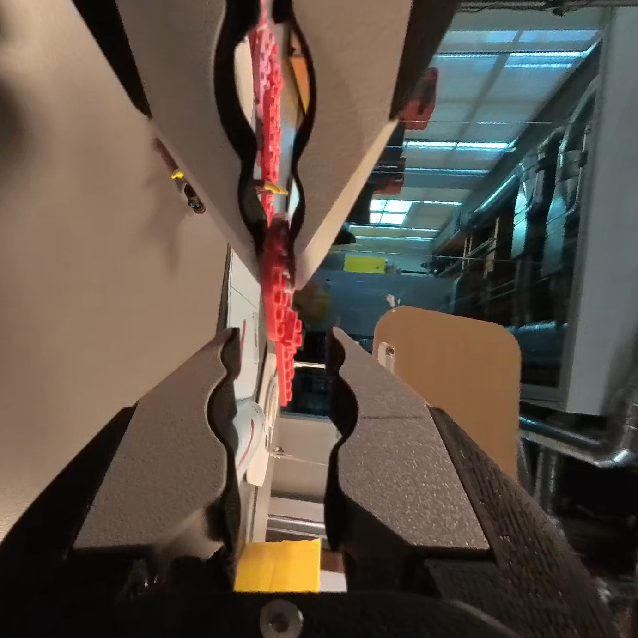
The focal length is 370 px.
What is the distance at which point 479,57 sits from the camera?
4199 mm

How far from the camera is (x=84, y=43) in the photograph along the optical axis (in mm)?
130

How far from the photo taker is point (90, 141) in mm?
134

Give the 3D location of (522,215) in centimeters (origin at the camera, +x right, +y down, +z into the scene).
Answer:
(224.9, -109.8, 463.3)

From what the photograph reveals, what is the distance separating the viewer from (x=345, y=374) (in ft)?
0.351

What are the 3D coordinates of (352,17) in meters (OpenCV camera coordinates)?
(0.006, -0.061, 0.087)

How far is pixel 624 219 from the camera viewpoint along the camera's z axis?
2.874 m

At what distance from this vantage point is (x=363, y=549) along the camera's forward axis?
0.066 meters

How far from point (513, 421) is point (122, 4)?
2.043 ft

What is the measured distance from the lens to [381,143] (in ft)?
0.341

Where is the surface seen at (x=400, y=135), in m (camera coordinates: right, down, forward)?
(0.854, -1.947, 4.496)

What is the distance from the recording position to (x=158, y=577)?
57 millimetres

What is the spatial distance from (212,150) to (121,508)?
0.297 feet

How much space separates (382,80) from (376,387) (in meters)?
0.073

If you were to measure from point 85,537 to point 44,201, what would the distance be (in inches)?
4.06

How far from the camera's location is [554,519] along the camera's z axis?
2.852 m
